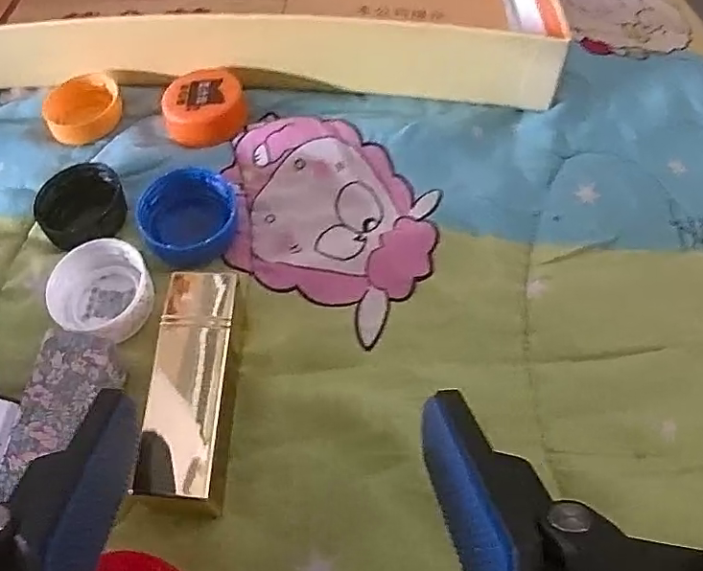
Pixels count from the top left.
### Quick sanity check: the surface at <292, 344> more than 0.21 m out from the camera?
nope

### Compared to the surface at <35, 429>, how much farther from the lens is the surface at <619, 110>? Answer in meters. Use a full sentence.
The front-to-back separation from the surface at <35, 429> back to the surface at <619, 110> is 0.10 m.

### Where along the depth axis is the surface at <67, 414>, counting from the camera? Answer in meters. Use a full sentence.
In camera coordinates, the surface at <67, 414> has a depth of 0.13 m.

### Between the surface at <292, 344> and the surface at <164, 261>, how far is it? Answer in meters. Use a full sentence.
The straight-line distance between the surface at <164, 261> and the surface at <292, 344> is 0.05 m.

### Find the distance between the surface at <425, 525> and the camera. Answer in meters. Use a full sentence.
The depth at the surface at <425, 525> is 0.13 m.

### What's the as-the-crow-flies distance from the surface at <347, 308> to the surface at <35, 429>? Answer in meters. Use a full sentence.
The distance separating the surface at <347, 308> and the surface at <35, 429> is roughly 0.09 m.

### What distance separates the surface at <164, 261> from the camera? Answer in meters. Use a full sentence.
From where the picture was taken, the surface at <164, 261> is about 0.17 m away.

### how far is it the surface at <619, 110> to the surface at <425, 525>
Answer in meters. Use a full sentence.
The vector from the surface at <619, 110> to the surface at <425, 525> has a length of 0.18 m.

